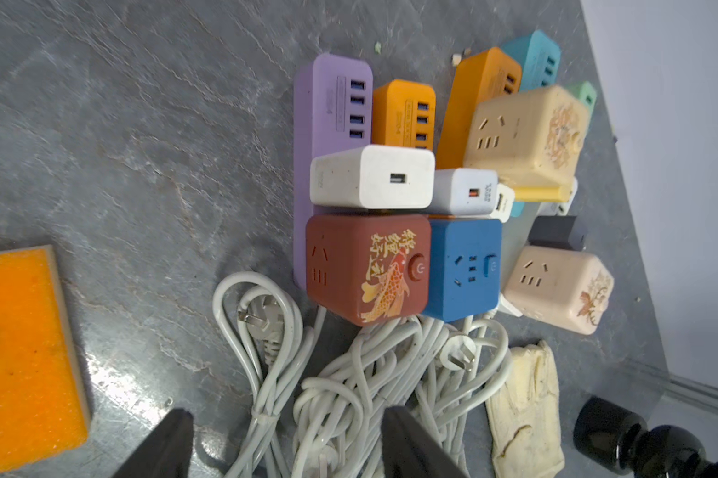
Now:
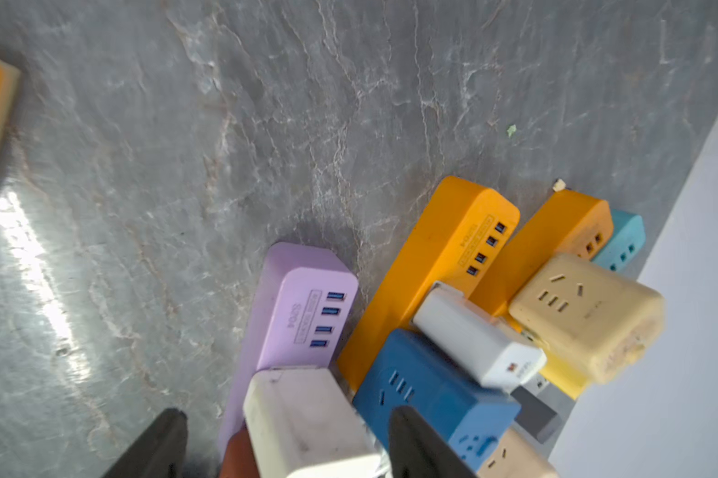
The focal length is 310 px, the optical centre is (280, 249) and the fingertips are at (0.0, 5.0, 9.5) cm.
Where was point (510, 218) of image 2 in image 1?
[426, 95]
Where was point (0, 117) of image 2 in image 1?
[55, 275]
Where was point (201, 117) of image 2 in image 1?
[161, 198]
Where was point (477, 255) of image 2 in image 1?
[416, 135]
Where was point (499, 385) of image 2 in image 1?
[473, 211]
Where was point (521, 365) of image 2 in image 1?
[483, 189]
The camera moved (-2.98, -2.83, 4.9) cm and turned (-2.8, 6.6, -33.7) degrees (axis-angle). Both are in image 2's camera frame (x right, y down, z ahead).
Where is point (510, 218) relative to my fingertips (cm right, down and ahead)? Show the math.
Match in image 1: (426, 95)
Lens distortion: small, but non-square pixels can throw off triangulation
Depth by eye ≈ 20.0 cm
Right of the camera ≈ 14.9 cm
Down from the camera ≈ -1.8 cm
Offset = (right, down, depth) - fingertips = (14.9, -1.8, 20.0) - (0.0, 5.0, 9.5) = (14.9, -6.8, 10.5) cm
If I closed now, would that point be between the fingertips? no
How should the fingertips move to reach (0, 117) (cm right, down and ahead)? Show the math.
Match in image 1: (55, 275)
Lens distortion: small
With the camera's turn undone = (55, 275) rotated by (2.8, -6.6, 33.7) degrees = (26, 109)
Disparity in x = 26 - 0 = 26 px
Pixels from centre = 26 - 280 = -254 px
Depth = (focal length · move right - pixels from centre · move ahead) / disparity = (310 · (-2.98) - (-254) · 4.9) / 26 = (-923.8 - (-1244.6)) / 26 = 320.8 / 26 = 12.3 cm
Right of the camera ≈ -11.2 cm
Down from the camera ≈ -4.9 cm
Offset = (right, down, depth) - fingertips = (-11.2, -4.9, 12.3) - (0.0, 5.0, 9.5) = (-11.2, -9.9, 2.8) cm
If I closed now, would that point be between the fingertips? no
